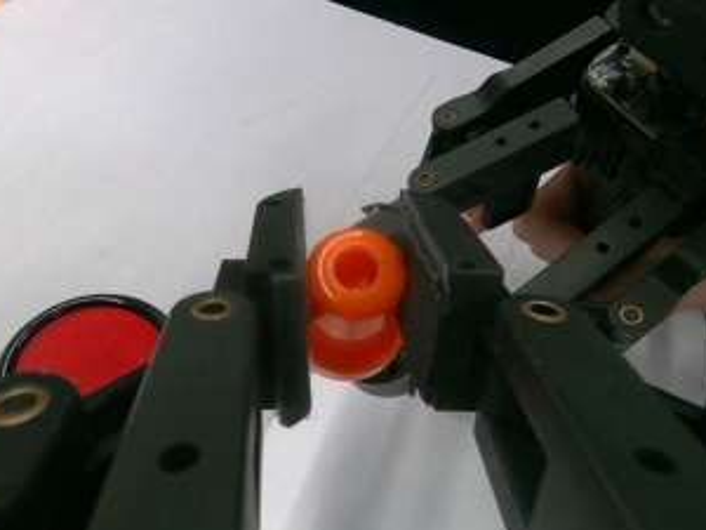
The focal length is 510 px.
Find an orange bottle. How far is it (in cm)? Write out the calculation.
Position in the image: (354, 274)
Edges: (356, 229), (356, 378)
Apparent size = 378 - 229 = 149 px
Real size: about 3.2 cm
Distance = focal length * real size / apparent size = 510 * 3.2 / 149 = 11.0 cm
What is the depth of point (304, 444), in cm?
19.8
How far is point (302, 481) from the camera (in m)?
0.188
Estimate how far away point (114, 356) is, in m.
0.196
